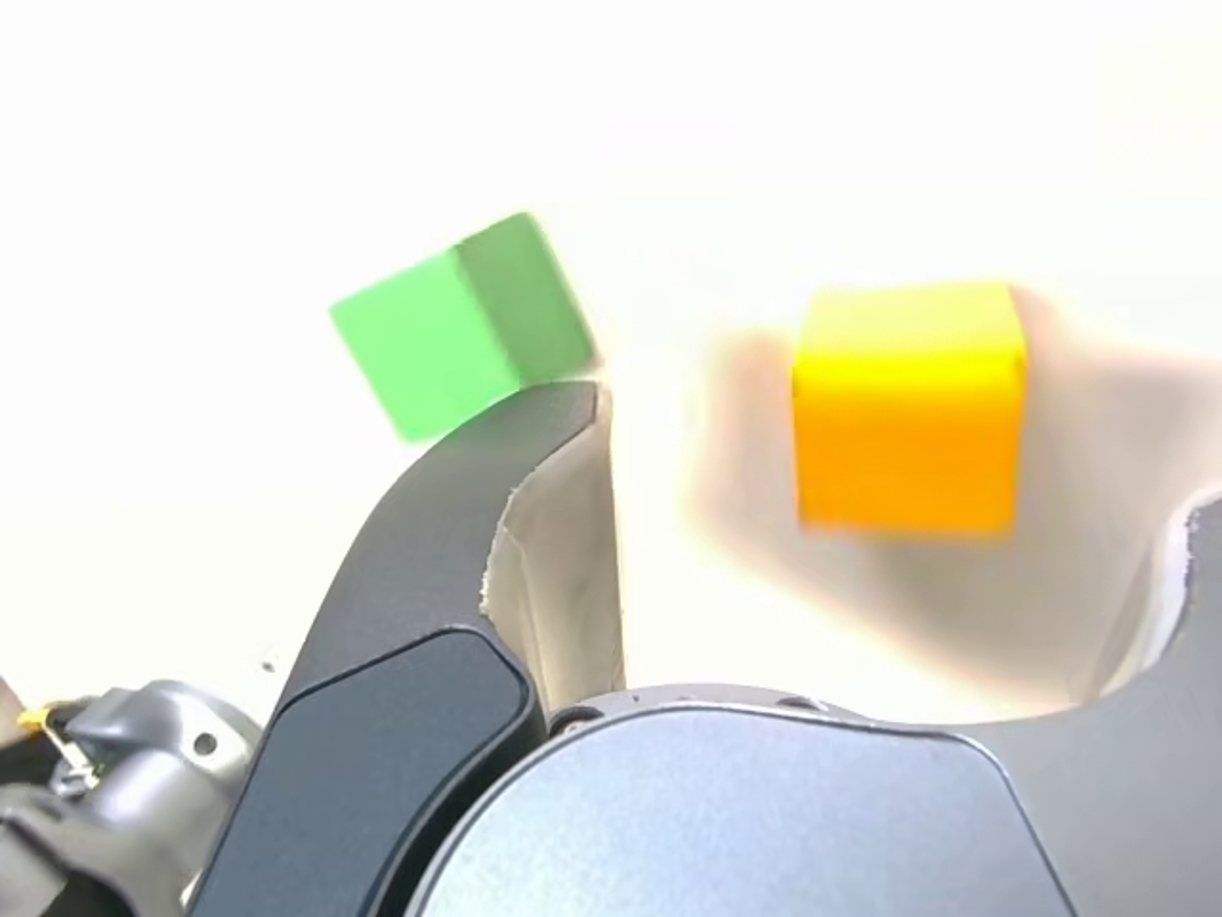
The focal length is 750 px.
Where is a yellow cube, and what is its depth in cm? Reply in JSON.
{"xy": [909, 413], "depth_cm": 13.6}
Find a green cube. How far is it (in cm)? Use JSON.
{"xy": [464, 327], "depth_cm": 16.1}
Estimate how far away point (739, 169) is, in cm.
16.5
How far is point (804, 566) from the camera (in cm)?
21.0
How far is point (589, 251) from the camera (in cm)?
18.6
